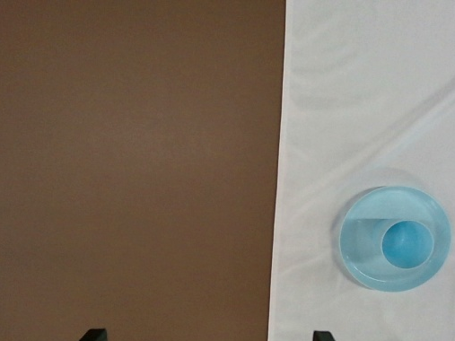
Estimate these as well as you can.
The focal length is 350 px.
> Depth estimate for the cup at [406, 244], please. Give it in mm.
Roughly 590 mm.
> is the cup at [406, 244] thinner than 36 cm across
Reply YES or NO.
YES.
